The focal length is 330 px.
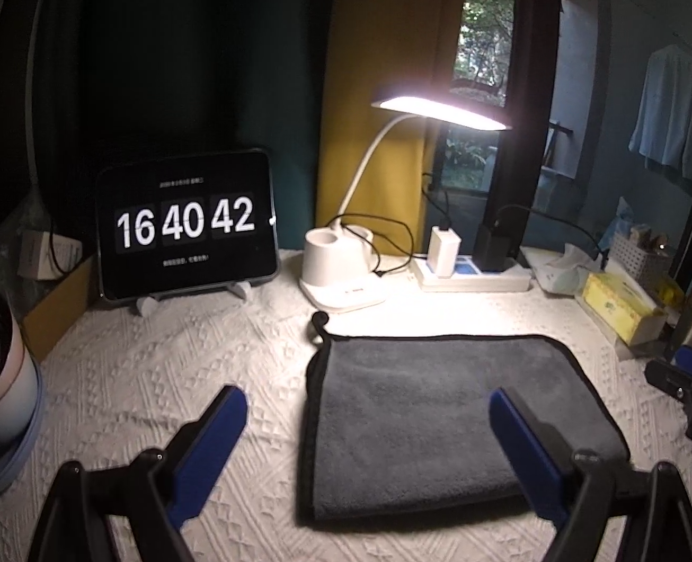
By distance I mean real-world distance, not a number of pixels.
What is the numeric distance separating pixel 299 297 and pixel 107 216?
0.941 feet

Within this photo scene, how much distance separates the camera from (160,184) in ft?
1.200

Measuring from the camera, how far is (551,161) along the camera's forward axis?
1995 mm

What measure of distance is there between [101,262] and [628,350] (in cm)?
71.7

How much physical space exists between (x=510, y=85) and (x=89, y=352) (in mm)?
781

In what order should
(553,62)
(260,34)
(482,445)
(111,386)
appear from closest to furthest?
1. (482,445)
2. (111,386)
3. (260,34)
4. (553,62)

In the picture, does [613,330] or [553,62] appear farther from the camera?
[553,62]

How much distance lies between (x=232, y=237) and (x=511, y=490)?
0.408 meters

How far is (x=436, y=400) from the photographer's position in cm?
26.3

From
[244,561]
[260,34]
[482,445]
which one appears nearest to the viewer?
[244,561]

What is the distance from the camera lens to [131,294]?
35.3cm

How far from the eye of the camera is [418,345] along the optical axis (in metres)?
0.332

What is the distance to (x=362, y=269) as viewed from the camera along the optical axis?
1.420ft

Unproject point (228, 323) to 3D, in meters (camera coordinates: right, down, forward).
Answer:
(-0.132, 0.047, 0.347)

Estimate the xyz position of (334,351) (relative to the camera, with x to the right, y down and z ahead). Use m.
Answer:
(-0.011, 0.069, 0.310)

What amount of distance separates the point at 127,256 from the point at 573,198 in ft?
8.128

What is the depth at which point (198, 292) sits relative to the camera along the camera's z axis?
1.318 feet

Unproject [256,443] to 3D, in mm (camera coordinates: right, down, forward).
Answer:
(-73, 127, 228)

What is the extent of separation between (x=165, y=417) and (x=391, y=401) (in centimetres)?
20.0

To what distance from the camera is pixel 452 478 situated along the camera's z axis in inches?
7.36

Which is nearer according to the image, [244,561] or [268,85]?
[244,561]

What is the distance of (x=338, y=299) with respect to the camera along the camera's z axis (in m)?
0.401

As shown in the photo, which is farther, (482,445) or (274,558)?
(482,445)
